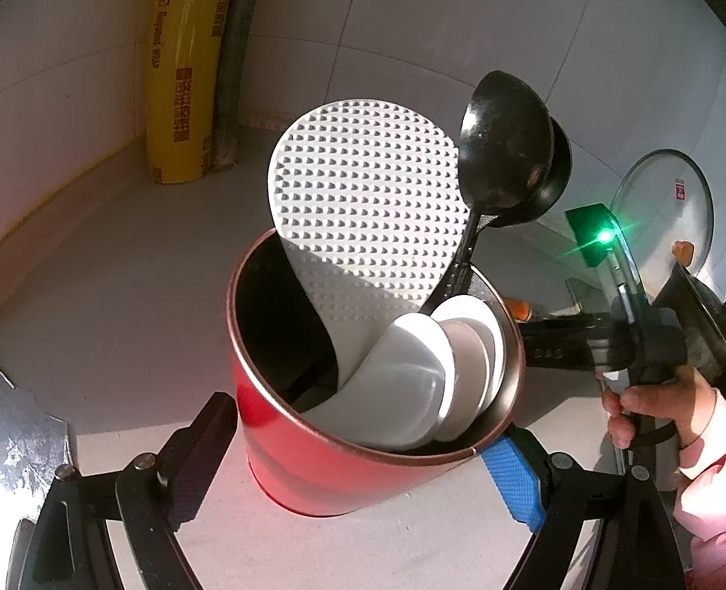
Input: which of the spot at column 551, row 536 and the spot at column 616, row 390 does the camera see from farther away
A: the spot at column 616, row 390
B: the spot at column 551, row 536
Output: A
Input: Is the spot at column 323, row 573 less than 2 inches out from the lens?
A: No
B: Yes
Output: A
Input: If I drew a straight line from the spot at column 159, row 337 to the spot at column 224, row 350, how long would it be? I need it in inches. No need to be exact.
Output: 2 inches
